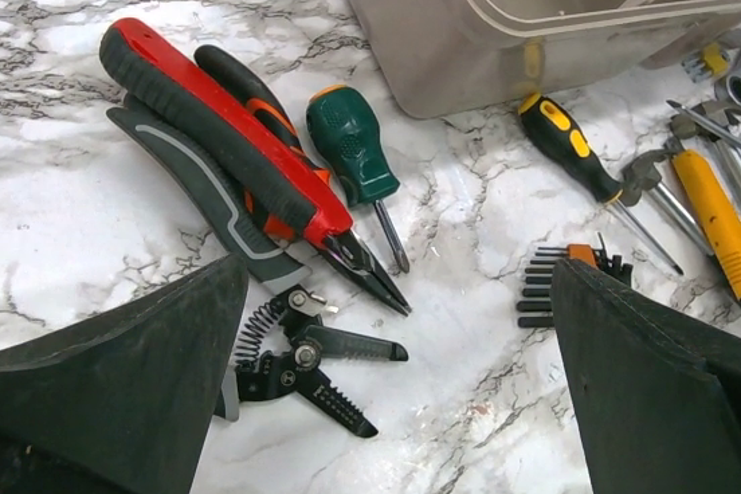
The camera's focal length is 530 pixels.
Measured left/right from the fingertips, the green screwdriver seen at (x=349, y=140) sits 2.8 cm left.
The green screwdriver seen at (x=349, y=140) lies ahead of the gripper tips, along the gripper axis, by 10.5 cm.
